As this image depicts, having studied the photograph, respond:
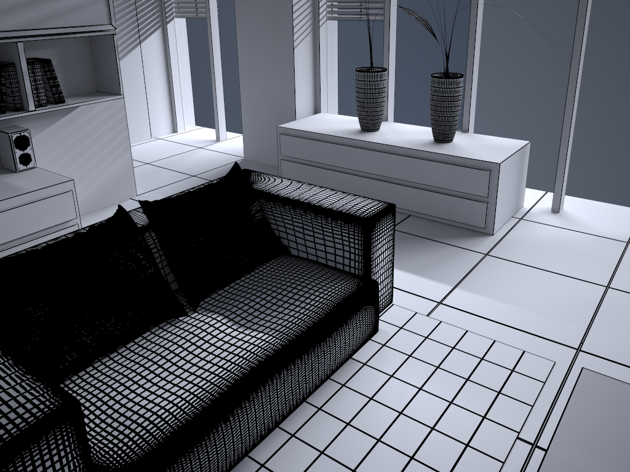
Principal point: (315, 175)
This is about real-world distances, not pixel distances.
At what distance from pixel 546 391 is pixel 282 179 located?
139 centimetres

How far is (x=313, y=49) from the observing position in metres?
4.34

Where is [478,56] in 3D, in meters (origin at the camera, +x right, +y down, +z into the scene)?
(1.11, -0.81, 3.66)

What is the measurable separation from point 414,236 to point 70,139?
88.8 inches

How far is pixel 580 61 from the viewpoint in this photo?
3.22 meters

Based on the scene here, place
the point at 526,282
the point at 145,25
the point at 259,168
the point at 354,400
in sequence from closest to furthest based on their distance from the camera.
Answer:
the point at 354,400
the point at 526,282
the point at 259,168
the point at 145,25

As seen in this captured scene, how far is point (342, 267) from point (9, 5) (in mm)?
2156

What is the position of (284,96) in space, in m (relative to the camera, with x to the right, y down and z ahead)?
(-0.24, -0.63, 4.33)

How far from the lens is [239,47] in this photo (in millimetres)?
4478

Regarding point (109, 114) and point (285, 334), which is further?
point (109, 114)

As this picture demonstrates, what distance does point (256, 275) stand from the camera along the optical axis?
2.23 meters

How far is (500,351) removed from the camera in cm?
219

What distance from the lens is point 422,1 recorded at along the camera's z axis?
46.3ft

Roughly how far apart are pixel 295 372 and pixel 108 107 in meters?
2.56

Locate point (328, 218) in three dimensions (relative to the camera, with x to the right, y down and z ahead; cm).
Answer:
(5, 17, 220)

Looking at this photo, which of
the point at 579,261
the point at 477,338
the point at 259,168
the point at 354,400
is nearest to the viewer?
the point at 354,400

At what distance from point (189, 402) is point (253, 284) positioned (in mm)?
676

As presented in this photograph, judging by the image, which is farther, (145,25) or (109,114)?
(145,25)

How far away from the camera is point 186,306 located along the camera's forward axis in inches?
78.8

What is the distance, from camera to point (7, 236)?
2.69 metres

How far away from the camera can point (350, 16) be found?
4.23 meters

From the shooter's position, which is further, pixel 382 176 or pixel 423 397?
pixel 382 176

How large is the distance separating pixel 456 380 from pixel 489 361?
7.4 inches
